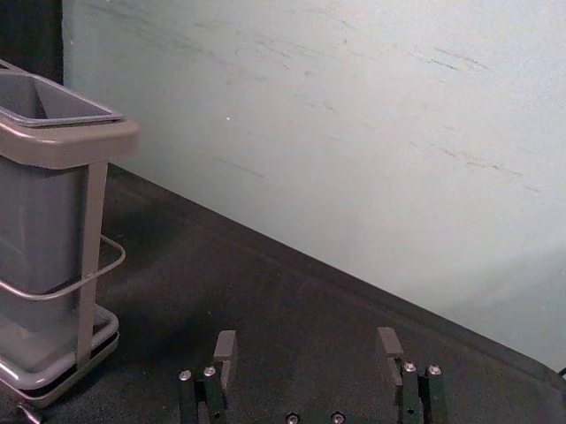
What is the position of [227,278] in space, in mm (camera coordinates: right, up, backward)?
(-55, -66, -349)

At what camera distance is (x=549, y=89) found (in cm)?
53.3

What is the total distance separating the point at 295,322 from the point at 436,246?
17.91 inches

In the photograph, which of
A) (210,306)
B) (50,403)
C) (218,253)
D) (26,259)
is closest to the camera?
(26,259)

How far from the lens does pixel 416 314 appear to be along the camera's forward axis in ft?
1.266

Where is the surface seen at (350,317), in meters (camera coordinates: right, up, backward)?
(0.069, -0.106, -0.351)

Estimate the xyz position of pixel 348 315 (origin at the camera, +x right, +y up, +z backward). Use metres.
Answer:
(0.067, -0.105, -0.353)

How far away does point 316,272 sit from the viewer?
0.404 metres

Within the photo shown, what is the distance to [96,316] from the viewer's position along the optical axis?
23.6 centimetres

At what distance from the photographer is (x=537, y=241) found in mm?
614

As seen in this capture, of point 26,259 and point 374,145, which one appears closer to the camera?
point 26,259

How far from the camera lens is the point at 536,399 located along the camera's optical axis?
0.321 meters

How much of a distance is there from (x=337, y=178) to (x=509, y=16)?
1.211 ft

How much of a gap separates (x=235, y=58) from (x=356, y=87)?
24.0cm

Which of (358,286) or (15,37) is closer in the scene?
(358,286)

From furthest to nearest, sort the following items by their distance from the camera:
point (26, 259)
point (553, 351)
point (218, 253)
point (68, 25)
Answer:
point (68, 25) > point (553, 351) > point (218, 253) > point (26, 259)

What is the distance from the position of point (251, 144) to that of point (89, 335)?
1.839 feet

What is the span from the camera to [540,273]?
0.630 m

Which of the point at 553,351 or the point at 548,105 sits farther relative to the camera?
the point at 553,351

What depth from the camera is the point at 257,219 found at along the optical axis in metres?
0.782

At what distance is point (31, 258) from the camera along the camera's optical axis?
157mm

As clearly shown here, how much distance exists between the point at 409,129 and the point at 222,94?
1.216 feet

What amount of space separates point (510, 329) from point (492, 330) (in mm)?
33
